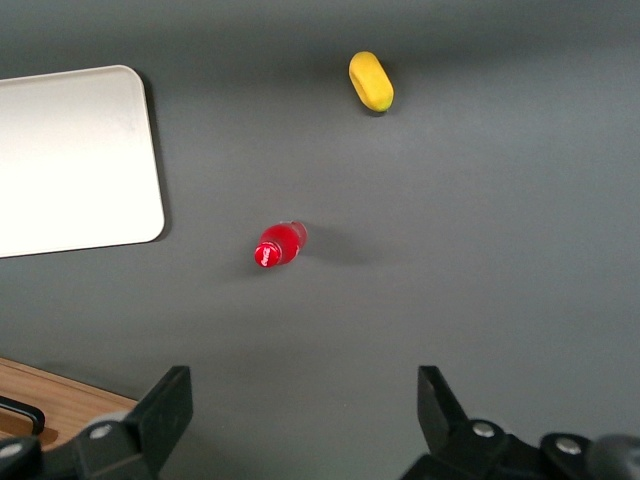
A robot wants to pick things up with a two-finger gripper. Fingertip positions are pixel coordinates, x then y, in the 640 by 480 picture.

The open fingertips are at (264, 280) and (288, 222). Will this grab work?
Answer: Yes

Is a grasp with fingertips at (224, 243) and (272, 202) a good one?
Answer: No

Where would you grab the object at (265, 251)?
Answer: [[268, 219], [290, 277]]

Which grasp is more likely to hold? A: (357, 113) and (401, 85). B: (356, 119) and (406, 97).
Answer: A

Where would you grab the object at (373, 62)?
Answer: [[351, 94], [389, 72]]

